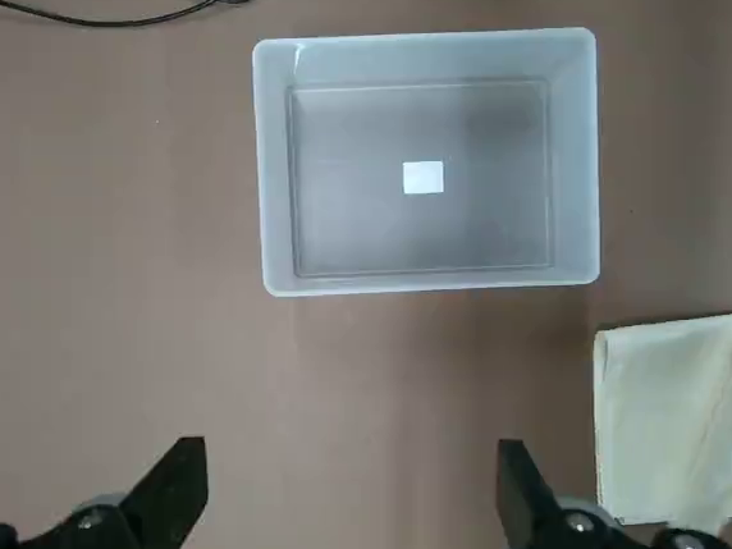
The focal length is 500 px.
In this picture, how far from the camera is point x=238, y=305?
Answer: The range from the camera to point x=238, y=305 is 57.7 cm.
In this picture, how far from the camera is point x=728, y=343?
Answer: The range from the camera to point x=728, y=343 is 54.6 cm.
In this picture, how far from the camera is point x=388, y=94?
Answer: The range from the camera to point x=388, y=94 is 56.4 cm.
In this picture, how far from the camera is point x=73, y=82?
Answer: The range from the camera to point x=73, y=82 is 57.3 cm.
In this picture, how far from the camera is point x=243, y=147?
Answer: The range from the camera to point x=243, y=147 is 57.0 cm.
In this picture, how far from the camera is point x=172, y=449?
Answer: The range from the camera to point x=172, y=449 is 13.3 cm.
